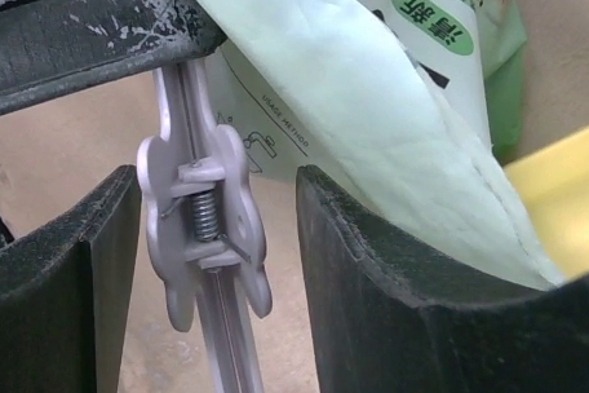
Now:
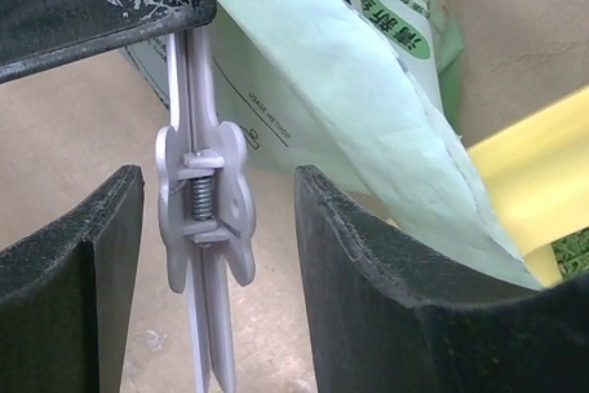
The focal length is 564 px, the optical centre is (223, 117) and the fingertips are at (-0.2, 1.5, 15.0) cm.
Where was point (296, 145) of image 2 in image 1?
[314, 154]
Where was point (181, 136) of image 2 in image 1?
[175, 145]
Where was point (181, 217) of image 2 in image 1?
[182, 240]
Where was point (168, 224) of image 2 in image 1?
[159, 251]
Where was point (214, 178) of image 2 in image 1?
[216, 192]
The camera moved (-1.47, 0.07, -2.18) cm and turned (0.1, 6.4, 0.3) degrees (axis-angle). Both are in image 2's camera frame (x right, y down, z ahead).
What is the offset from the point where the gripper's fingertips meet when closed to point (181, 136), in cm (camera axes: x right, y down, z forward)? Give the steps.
In image 1: (175, 145)
Lens distortion: small
Corrected for the turn = (175, 145) rotated by (-0.1, -6.4, -0.3) degrees = (111, 147)
Shift in x = 111 − 181 = -70 px
Pixels from centre = 111 − 223 = -112 px
Depth = (focal length × move right − pixels from centre × move ahead) ÷ shift = (564 × (-1.47) − (-112) × (-2.18)) ÷ (-70) = (-829.08 − 244.16) ÷ (-70) = -1073.24 ÷ (-70) = 15.3 cm
Right of the camera = (x − centre x) × depth ÷ focal length = (181 − 223) × 15.3 ÷ 564 = -1.1 cm
Down from the camera = (y − centre y) × depth ÷ focal length = (136 − 117) × 15.3 ÷ 564 = 0.5 cm
From the fingertips = (right, down, depth) − fingertips = (-1.1, 0.5, 15.3) − (-0.2, 1.5, 15.0) = (-0.9, -1.0, 0.3) cm
If I closed now, would that point be between the fingertips? maybe
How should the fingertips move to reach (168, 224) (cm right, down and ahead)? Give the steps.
In image 1: (159, 251)
Lens distortion: small
Corrected for the turn = (159, 251) rotated by (-0.1, -6.4, -0.3) degrees = (95, 255)
Shift in x = 95 − 168 = -73 px
Pixels from centre = 95 − 223 = -128 px
Depth = (focal length × move right − pixels from centre × move ahead) ÷ shift = (564 × (-1.47) − (-128) × (-2.18)) ÷ (-73) = (-829.08 − 279.04) ÷ (-73) = -1108.12 ÷ (-73) = 15.2 cm
Right of the camera = (x − centre x) × depth ÷ focal length = (168 − 223) × 15.2 ÷ 564 = -1.5 cm
Down from the camera = (y − centre y) × depth ÷ focal length = (224 − 117) × 15.2 ÷ 564 = 2.9 cm
From the fingertips = (right, down, depth) − fingertips = (-1.5, 2.9, 15.2) − (-0.2, 1.5, 15.0) = (-1.3, 1.4, 0.2) cm
If I closed now, would that point be between the fingertips? maybe
